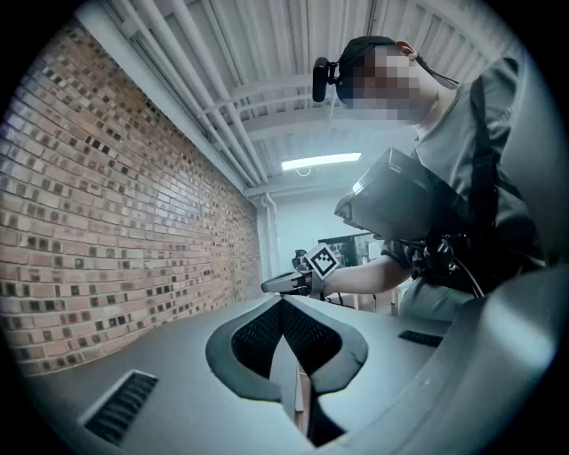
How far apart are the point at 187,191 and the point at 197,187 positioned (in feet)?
0.602

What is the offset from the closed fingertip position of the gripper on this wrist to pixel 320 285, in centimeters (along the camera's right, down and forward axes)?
(7.7, 9.5, 18.6)

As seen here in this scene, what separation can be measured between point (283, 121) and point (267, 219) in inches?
87.43

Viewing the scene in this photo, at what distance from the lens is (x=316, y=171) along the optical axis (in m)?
2.766

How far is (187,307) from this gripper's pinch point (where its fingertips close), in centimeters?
132.5

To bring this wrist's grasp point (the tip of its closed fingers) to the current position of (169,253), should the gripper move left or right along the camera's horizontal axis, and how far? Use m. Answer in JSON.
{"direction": "left", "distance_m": 0.904}

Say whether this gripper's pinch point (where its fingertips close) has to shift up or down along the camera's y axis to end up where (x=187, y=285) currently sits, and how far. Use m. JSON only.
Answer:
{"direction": "down", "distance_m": 0.492}

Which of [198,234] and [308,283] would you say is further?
[198,234]

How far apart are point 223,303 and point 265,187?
2250 millimetres

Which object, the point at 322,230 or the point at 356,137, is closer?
the point at 356,137

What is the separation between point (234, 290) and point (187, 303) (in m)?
0.915

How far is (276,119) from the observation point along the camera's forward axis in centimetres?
152.0

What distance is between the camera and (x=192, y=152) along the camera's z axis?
3.824 ft

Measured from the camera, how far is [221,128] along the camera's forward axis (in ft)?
4.285

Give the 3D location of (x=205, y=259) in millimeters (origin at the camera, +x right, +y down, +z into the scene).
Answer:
(-844, 394, 1287)

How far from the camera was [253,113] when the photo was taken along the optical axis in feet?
4.772

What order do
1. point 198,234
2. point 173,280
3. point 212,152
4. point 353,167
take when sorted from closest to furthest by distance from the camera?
1. point 173,280
2. point 198,234
3. point 212,152
4. point 353,167

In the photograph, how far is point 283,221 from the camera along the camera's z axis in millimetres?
3243

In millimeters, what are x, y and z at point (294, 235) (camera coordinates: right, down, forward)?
(236, 303, 3165)

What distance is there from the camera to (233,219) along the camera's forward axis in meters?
2.041

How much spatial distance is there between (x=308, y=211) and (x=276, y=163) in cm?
136.5

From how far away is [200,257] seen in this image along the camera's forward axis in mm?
1208

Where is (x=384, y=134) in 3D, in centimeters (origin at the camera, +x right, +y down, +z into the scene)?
(171.7, -153.0, 174.1)

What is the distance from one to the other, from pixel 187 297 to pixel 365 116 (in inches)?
113.22

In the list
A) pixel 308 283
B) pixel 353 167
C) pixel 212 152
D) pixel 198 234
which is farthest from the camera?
pixel 353 167

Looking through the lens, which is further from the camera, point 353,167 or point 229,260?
point 353,167

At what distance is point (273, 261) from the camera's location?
3.046 meters
